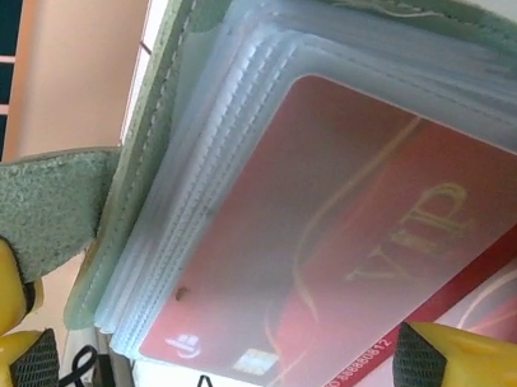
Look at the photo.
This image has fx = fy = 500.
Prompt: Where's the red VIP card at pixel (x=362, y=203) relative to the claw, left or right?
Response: Right

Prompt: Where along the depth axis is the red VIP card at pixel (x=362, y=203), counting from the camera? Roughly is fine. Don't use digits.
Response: Nine centimetres

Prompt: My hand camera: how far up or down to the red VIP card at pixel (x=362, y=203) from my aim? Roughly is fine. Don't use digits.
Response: Three centimetres up

